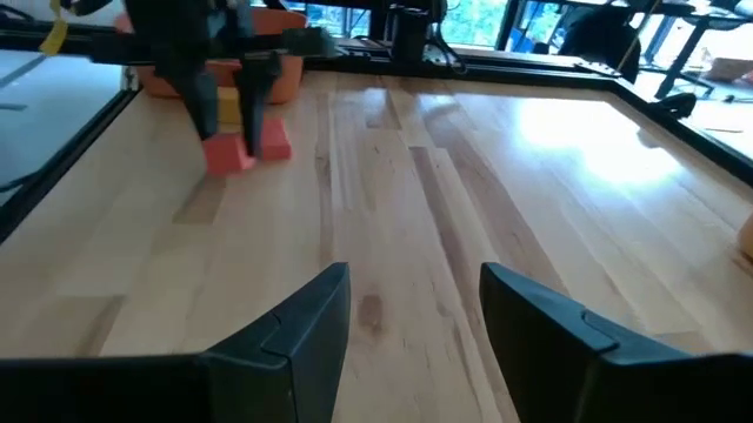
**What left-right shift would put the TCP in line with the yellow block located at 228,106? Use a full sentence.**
For the fingers to line up with the yellow block located at 228,106, the hand should shift 179 mm left.

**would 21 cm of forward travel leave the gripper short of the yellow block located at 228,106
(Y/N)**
Y

